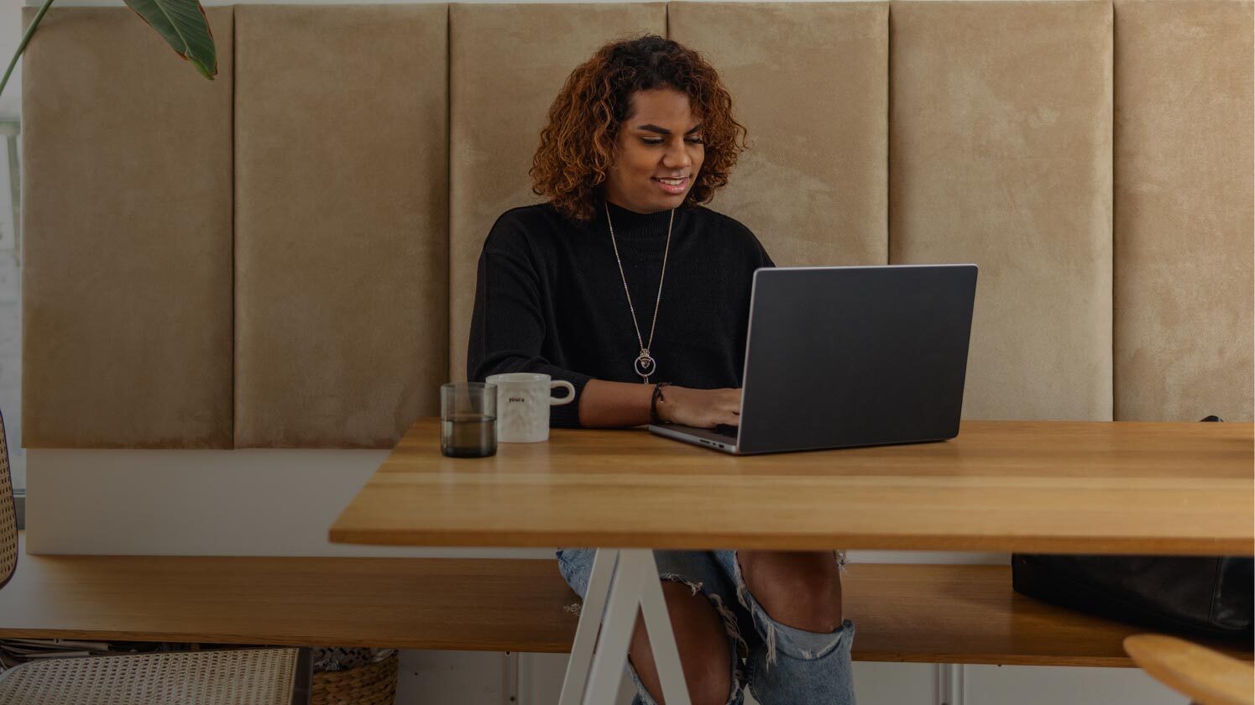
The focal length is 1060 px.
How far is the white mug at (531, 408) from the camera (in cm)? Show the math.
Opposite edges: (487, 383), (572, 384)
Actual span ≈ 10.9 cm
Span in the image = √((572 − 487)² + (384 − 383)²) = 85 px
Distance = focal length × actual span / span in the image = 1060 × 10.9 / 85 = 135.9 cm
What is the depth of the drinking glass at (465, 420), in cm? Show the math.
Opposite edges: (468, 381), (468, 458)
Actual span ≈ 9.0 cm
Span in the image = 458 − 381 = 77 px
Distance = focal length × actual span / span in the image = 1060 × 9.0 / 77 = 123.9 cm
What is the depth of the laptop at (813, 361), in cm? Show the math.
Opposite edges: (648, 426), (961, 418)
Actual span ≈ 37.9 cm
Span in the image = √((961 − 648)² + (426 − 418)²) = 313 px
Distance = focal length × actual span / span in the image = 1060 × 37.9 / 313 = 128.4 cm
